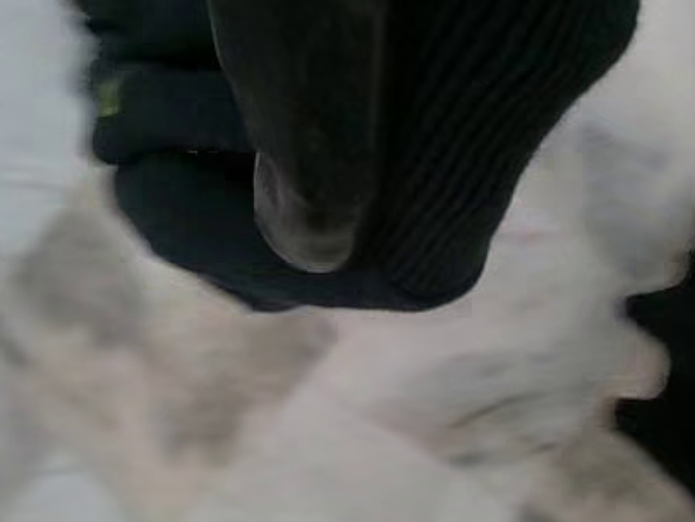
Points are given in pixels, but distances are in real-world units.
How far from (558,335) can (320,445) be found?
316mm

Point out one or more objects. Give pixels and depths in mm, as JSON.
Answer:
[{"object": "black ribbed cloth", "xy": [500, 103], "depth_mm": 66}]

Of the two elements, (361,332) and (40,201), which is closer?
(40,201)

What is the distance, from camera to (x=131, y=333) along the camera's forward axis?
0.734 m

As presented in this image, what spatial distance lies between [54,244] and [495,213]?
685 mm

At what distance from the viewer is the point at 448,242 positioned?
0.078m

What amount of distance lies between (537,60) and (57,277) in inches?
27.91

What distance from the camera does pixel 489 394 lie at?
2.725 feet

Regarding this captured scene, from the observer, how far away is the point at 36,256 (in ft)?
2.279

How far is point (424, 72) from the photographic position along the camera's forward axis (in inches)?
2.68

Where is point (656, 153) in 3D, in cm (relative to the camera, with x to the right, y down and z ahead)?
(35.2, -12.2, 78.2)

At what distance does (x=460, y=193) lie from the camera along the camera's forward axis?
7.1 cm

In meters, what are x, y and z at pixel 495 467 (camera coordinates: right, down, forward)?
(0.189, 0.264, 0.862)

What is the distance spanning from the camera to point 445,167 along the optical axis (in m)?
0.069

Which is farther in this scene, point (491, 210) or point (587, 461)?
point (587, 461)

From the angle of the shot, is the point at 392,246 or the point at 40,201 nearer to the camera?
the point at 392,246

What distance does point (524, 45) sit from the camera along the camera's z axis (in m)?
0.069

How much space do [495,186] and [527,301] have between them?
0.761 m
